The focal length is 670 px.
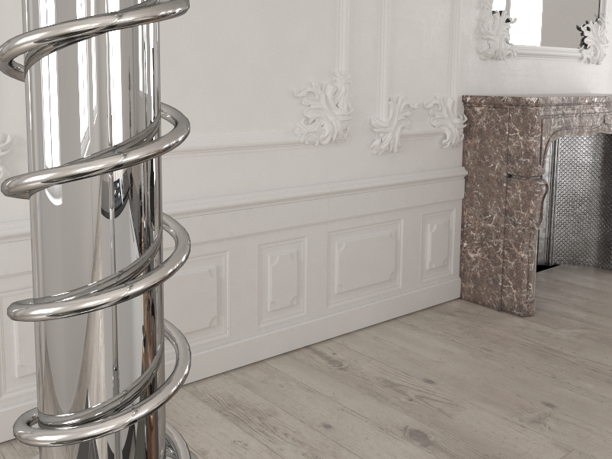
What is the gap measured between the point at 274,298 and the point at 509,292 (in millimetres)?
1493

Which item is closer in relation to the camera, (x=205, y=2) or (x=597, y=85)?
(x=205, y=2)

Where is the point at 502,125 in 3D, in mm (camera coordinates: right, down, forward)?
(1112, -589, 3805)

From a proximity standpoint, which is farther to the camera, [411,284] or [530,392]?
[411,284]

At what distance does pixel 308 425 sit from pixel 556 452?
0.91 metres

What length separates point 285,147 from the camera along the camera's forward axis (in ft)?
10.3

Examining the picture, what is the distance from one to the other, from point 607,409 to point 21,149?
2513 millimetres

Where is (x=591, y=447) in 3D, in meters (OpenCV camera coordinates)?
(1.04, 0.79, 2.58)

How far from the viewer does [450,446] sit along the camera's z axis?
2568 millimetres

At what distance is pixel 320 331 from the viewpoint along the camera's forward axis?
3478 mm

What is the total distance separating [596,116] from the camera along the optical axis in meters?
4.06

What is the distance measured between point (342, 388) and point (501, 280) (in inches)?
56.3

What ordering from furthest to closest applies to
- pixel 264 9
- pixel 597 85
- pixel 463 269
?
1. pixel 597 85
2. pixel 463 269
3. pixel 264 9

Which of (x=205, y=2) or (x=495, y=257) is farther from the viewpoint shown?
(x=495, y=257)

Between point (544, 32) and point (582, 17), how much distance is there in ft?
1.65

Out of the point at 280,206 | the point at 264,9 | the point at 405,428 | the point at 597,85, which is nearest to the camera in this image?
the point at 405,428

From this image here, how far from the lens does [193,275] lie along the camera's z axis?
9.58ft

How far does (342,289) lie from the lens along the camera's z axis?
140 inches

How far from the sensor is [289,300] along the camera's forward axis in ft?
10.9

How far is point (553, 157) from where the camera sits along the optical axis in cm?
482

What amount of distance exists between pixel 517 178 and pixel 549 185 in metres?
1.21

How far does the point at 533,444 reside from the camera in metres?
2.59

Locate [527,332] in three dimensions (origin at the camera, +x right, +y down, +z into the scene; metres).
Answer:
(1.18, 0.54, 3.70)
